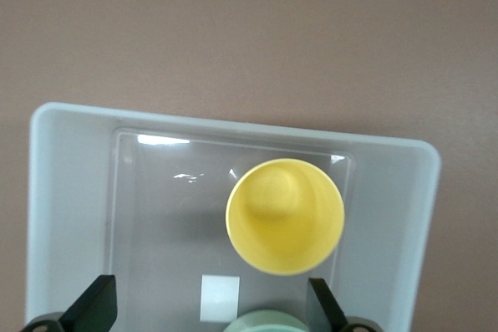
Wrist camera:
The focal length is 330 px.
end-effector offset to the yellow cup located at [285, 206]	right by 0.056 metres; up by 0.021 metres; forward by 0.127 metres
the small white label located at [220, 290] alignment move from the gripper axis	left by 0.002 metres; down by 0.061 metres
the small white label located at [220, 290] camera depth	0.307 metres
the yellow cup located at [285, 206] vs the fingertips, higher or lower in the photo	higher
